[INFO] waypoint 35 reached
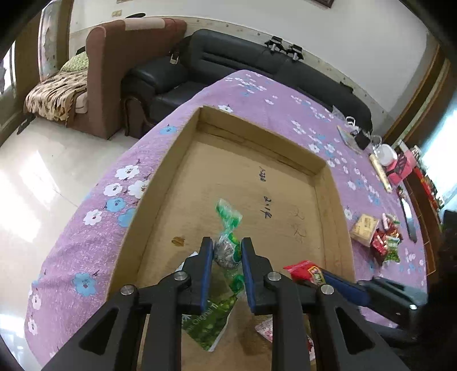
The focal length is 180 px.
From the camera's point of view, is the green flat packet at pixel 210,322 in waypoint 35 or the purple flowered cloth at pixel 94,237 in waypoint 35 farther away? the purple flowered cloth
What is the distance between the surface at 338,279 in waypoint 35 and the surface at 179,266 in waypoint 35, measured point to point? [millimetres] 124 millimeters
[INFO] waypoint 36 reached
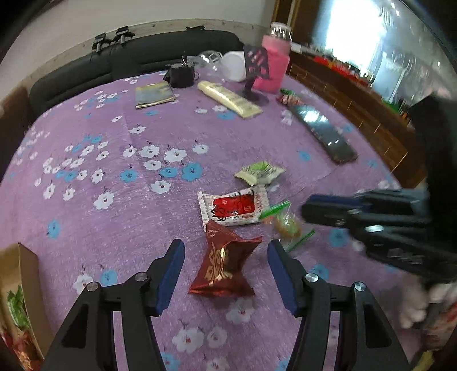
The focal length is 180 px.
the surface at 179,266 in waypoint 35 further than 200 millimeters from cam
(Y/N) N
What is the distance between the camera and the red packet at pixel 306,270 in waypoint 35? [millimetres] 122 millimeters
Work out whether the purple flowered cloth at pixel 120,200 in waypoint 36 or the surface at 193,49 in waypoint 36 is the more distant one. the surface at 193,49 in waypoint 36
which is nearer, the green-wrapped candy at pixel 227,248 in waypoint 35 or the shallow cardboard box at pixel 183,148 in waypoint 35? the green-wrapped candy
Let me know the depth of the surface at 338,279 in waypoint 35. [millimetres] 107 millimeters
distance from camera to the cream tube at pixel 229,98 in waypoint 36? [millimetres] 288 millimeters
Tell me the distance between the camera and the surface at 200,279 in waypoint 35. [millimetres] 79 millimeters
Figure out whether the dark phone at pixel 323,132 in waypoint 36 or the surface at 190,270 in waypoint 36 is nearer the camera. the surface at 190,270 in waypoint 36
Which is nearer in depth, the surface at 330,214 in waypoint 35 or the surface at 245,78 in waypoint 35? the surface at 330,214 in waypoint 35
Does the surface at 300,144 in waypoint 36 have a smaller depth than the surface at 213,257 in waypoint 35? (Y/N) N
